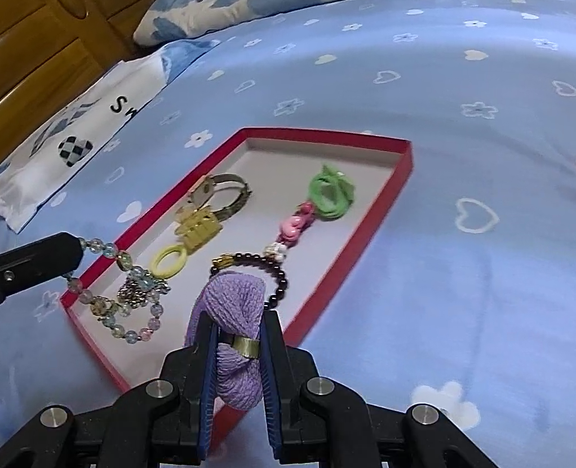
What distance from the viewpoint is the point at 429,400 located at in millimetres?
160

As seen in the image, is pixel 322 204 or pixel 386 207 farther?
pixel 322 204

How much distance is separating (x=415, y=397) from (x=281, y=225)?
6.46 inches

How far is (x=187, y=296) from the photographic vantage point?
0.27 metres

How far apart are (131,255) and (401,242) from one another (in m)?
0.25

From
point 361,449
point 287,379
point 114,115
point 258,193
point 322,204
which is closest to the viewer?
point 361,449

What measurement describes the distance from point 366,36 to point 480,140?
360mm

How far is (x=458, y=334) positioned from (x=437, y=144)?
0.618 feet

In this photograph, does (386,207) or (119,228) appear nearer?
(386,207)

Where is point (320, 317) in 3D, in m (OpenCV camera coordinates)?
(0.021, 0.052, 0.216)

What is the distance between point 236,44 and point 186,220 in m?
0.64

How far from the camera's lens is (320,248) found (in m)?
0.26

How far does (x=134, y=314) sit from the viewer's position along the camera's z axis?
0.873 ft

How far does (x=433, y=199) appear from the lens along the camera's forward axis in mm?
259

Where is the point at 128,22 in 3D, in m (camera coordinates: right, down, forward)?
(-0.545, -0.770, 0.983)

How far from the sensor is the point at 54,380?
233 millimetres

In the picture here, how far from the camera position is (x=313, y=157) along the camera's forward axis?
1.136 ft

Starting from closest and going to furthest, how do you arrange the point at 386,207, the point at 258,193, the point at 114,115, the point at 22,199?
1. the point at 386,207
2. the point at 258,193
3. the point at 22,199
4. the point at 114,115

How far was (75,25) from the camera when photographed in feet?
2.71

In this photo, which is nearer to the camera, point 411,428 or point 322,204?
point 411,428

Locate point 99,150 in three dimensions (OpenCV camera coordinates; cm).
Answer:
(-37.0, -16.8, 60.2)

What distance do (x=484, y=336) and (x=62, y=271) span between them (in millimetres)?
225

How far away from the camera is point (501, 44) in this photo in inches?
15.17
